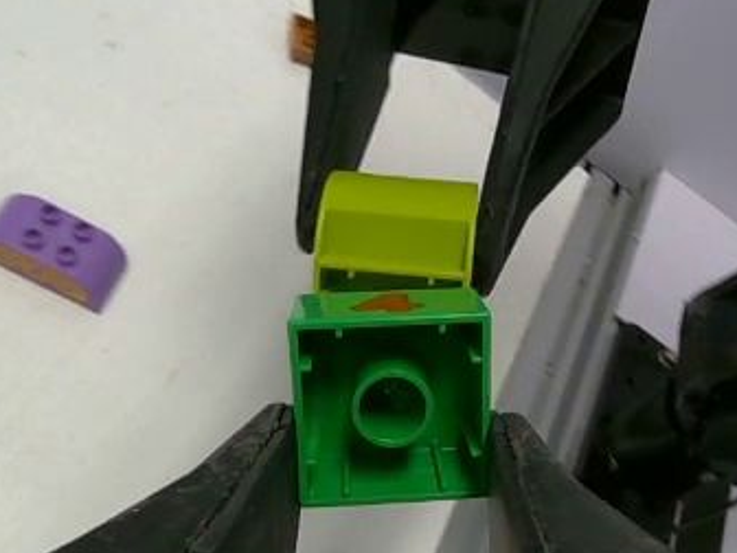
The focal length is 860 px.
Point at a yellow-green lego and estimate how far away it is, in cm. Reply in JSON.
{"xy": [391, 231], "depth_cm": 17.4}
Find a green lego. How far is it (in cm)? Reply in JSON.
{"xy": [391, 367], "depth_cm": 13.9}
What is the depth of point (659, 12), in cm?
62.3
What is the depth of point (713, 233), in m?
0.706
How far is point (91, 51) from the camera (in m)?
0.482
